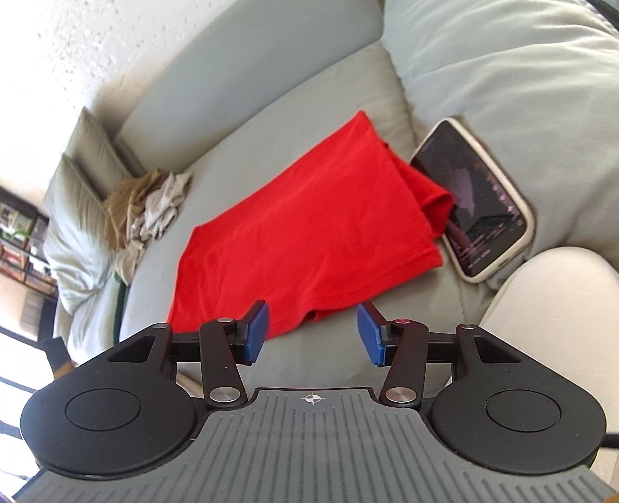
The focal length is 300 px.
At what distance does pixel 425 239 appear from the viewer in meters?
0.245

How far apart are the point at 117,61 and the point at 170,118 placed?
0.312 metres

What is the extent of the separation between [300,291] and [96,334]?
0.941m

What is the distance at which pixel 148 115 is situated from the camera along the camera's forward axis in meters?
0.754

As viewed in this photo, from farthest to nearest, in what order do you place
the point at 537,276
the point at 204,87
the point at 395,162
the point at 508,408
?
the point at 204,87, the point at 395,162, the point at 537,276, the point at 508,408

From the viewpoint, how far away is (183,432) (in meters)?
0.046

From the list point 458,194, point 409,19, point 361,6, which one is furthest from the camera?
point 361,6

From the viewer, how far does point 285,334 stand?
0.309m

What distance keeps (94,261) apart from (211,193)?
71.7 cm

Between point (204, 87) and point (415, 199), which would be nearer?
point (415, 199)

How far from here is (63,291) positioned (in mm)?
1145

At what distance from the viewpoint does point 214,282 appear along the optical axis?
431mm

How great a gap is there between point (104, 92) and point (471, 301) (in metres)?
1.178

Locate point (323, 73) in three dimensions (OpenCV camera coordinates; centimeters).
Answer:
(2.7, -37.2, 54.8)

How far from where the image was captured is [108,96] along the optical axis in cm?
77.7

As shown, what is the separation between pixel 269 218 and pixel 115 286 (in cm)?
72.7

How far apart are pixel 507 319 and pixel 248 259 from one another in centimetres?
31.8

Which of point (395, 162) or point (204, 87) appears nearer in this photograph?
point (395, 162)

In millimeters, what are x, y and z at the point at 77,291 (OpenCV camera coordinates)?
(-1103, 198, 1094)

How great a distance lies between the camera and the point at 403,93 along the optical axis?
0.401 metres

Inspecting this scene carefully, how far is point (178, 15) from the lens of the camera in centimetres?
56.7

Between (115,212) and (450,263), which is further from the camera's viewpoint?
(115,212)

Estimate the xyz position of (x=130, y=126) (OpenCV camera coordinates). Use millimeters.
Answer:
(-602, -409, 803)
